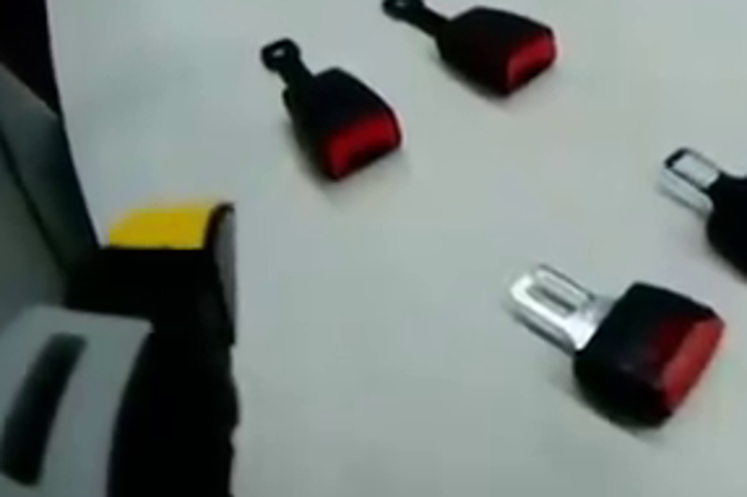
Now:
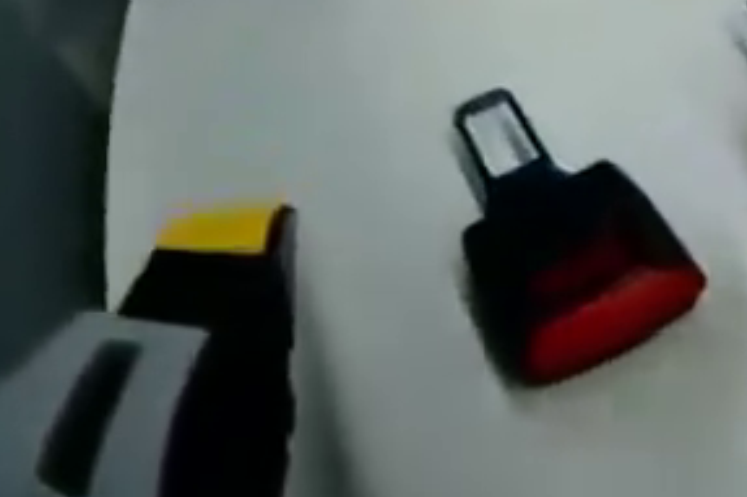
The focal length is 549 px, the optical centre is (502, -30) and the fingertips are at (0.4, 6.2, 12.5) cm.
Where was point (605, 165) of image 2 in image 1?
[638, 285]
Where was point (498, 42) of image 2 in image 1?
[497, 234]
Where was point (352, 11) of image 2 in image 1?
[363, 239]
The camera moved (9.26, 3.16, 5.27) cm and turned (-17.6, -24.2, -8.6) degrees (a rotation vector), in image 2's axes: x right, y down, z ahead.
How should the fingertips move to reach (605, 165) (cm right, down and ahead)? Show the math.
Match in image 1: (638, 285)
Lens distortion: noticeable, but triangulation still works here
Without the rotation = (638, 285) rotated by (17.6, 24.2, 8.6) degrees = (847, 159)
Parallax in x = 847 - 605 = 242 px
Pixels from centre = 847 - 502 = 345 px
Depth = (focal length * move right - pixels from centre * move ahead) / parallax = (549 * 9.26 - 345 * 5.27) / 242 = (5083.74 - 1818.15) / 242 = 3265.59 / 242 = 13.5 cm
Right of the camera: about 2.7 cm
Down from the camera: about 5.1 cm
Offset = (right, down, depth) - fingertips = (2.7, 5.1, 13.5) - (0.4, 6.2, 12.5) = (2.3, -1.1, 1.0) cm
Between the fingers? maybe
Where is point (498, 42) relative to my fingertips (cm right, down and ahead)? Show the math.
Match in image 1: (497, 234)
Lens distortion: noticeable, but triangulation still works here
Without the rotation = (497, 234) rotated by (17.6, 24.2, 8.6) degrees = (704, 72)
Parallax in x = 704 - 498 = 206 px
Pixels from centre = 704 - 502 = 202 px
Depth = (focal length * move right - pixels from centre * move ahead) / parallax = (549 * 9.26 - 202 * 5.27) / 206 = (5083.74 - 1064.54) / 206 = 4019.2 / 206 = 19.5 cm
Right of the camera = (x - centre x) * depth / focal length = (498 - 502) * 19.5 / 549 = -0.1 cm
Down from the camera = (y - centre y) * depth / focal length = (42 - (-30)) * 19.5 / 549 = 2.6 cm
Offset = (right, down, depth) - fingertips = (-0.1, 2.6, 19.5) - (0.4, 6.2, 12.5) = (-0.5, -3.6, 7.0) cm
Between the fingers? no
